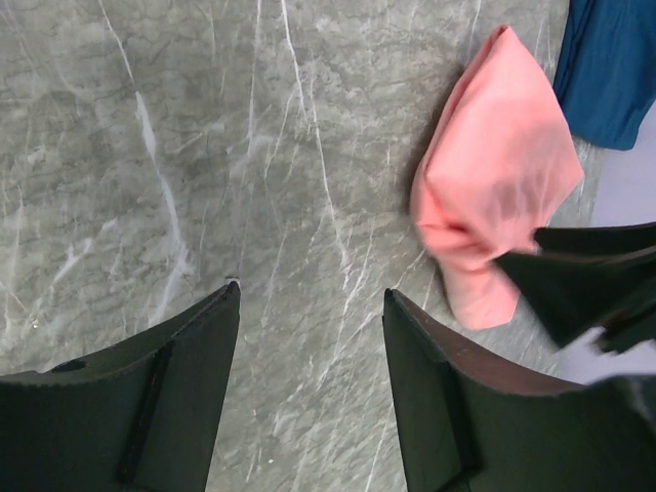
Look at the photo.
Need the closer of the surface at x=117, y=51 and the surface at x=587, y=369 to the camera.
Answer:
The surface at x=117, y=51.
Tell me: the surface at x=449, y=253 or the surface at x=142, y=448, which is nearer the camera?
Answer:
The surface at x=142, y=448.
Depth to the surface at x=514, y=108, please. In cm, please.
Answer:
33.7 centimeters.
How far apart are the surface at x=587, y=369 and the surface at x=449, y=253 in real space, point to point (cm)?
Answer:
55.9 centimeters.
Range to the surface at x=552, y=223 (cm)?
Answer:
54.1 centimeters.
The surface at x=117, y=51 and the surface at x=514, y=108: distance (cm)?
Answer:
29.9 centimeters.
